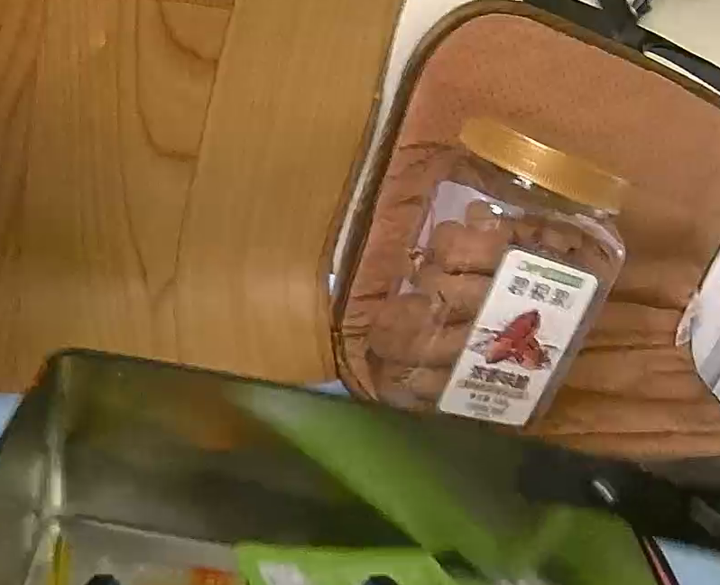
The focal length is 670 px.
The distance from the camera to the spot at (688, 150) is 0.455 m.
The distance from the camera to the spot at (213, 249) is 0.365 m.
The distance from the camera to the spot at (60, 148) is 0.298 m.
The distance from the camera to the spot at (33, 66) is 0.272 m.
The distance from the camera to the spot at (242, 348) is 0.375 m.
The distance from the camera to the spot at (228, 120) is 0.331 m.
